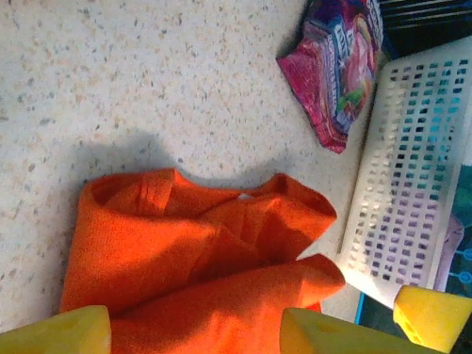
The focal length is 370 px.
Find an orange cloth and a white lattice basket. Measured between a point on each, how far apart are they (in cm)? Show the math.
Orange cloth: at (194, 270), depth ≈ 19.1 cm
White lattice basket: at (425, 122), depth ≈ 39.7 cm
Difference across the image ≈ 28.1 cm
Depth difference = 39.7 − 19.1 = 20.6 cm
Total distance = √(difference across the image² + depth difference²) = √(28.1² + 20.6²) = 34.8 cm
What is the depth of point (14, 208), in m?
0.136
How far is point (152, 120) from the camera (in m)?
0.181
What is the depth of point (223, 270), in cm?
21.4
